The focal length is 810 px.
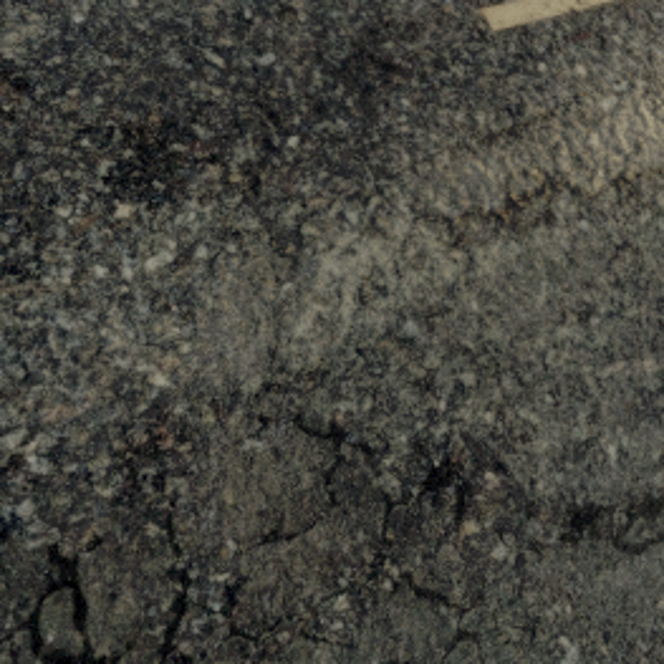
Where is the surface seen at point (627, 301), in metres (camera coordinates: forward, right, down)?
(4.90, 1.66, -0.22)

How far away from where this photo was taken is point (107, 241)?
11.6 ft

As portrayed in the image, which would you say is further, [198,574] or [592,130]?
[592,130]

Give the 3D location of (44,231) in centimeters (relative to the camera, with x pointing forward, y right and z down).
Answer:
(340, -127, -45)

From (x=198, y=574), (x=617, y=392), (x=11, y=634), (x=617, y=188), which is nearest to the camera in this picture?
(x=11, y=634)

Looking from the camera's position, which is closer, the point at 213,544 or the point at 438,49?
the point at 213,544

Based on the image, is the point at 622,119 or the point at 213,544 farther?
the point at 622,119

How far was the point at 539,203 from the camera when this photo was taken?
4.80m

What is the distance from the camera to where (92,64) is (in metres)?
3.72

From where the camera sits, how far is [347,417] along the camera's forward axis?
3861 millimetres

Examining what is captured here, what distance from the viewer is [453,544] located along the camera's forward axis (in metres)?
3.96

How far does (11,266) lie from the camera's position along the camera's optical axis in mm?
3300

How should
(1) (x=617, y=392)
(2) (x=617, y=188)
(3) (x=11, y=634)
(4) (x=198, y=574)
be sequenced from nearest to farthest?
1. (3) (x=11, y=634)
2. (4) (x=198, y=574)
3. (1) (x=617, y=392)
4. (2) (x=617, y=188)

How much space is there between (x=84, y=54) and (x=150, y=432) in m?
1.86

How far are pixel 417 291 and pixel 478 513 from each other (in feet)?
3.53

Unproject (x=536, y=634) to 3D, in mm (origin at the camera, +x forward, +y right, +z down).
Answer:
(4056, 884, 1310)

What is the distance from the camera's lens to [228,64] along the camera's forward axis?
408cm

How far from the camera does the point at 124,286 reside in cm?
351

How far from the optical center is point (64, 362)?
10.9 ft

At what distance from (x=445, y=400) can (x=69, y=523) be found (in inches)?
73.8

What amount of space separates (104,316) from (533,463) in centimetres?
224

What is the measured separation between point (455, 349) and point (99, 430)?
6.05 ft

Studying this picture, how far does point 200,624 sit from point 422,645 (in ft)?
3.29
